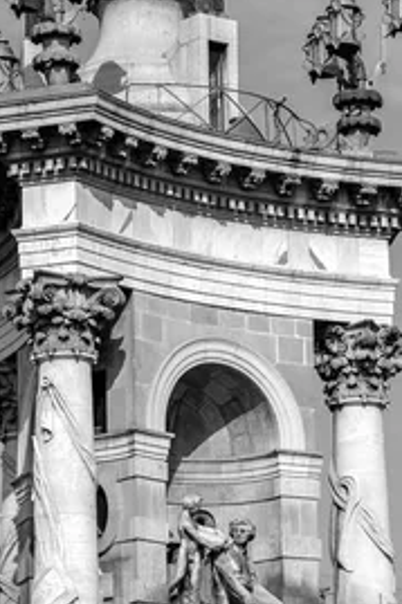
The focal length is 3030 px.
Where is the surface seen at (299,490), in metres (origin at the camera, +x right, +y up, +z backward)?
(1.57, -3.00, -48.10)

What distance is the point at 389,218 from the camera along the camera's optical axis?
4981cm

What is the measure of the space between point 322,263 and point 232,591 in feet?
19.2

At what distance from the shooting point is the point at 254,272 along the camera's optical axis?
159 ft

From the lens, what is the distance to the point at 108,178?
46160 millimetres

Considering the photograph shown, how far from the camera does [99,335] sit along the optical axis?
1805 inches

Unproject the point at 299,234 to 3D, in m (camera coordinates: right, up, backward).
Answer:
(1.60, 1.09, -49.15)

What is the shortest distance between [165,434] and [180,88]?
20.6 ft

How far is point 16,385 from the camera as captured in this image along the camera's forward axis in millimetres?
49470

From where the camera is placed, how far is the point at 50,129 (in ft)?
148

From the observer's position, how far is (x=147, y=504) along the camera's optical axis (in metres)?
46.0

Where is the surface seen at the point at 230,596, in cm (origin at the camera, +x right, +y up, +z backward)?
(45, -457, -4694)

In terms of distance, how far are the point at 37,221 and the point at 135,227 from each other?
72.1 inches

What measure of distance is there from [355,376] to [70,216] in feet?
19.8

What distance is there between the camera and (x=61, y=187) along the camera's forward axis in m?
45.7

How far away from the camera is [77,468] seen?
4417 cm

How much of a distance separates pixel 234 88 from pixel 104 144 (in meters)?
4.66

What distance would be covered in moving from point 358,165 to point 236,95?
2.58m
